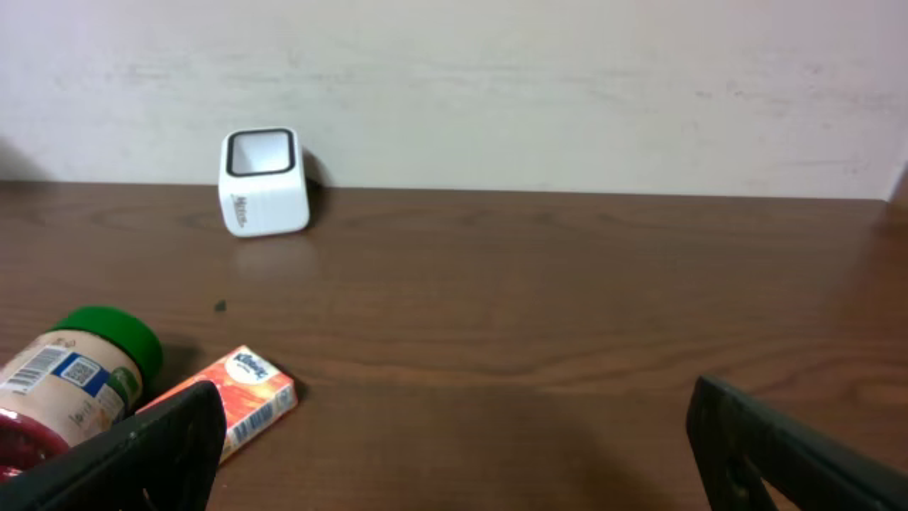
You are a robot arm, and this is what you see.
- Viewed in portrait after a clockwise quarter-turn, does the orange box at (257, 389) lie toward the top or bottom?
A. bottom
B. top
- B
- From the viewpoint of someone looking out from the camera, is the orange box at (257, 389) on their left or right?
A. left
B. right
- A
